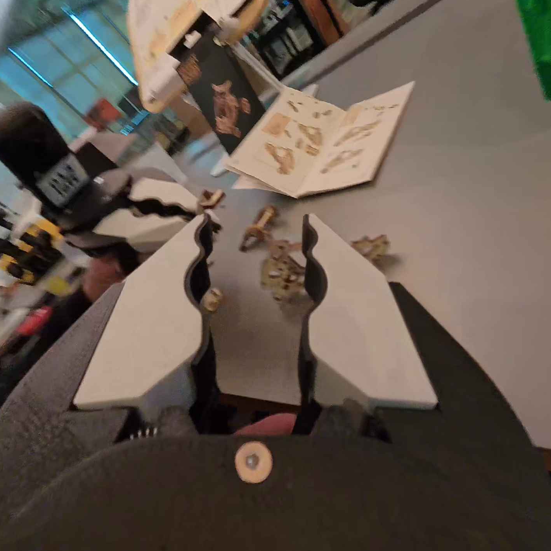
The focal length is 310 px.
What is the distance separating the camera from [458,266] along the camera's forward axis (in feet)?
0.601

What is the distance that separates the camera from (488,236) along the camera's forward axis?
183mm

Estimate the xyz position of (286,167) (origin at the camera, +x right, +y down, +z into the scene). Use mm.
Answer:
(11, -128, 349)

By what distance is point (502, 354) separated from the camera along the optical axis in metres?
0.148

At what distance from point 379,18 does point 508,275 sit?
632 millimetres

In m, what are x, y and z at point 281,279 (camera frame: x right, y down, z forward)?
(0.004, 0.001, 0.239)

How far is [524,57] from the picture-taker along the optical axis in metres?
0.250

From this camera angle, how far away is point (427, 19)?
41.9 cm

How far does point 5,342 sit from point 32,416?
82.6cm

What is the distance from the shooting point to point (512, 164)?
20.0 centimetres

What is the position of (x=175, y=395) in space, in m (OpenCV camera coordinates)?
(-0.022, 0.025, 0.069)

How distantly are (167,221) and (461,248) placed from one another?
0.184 m

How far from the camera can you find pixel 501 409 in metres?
0.067

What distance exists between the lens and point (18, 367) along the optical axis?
0.375 meters

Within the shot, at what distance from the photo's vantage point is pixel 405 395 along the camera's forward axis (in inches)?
2.67

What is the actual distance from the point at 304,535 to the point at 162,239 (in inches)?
7.49
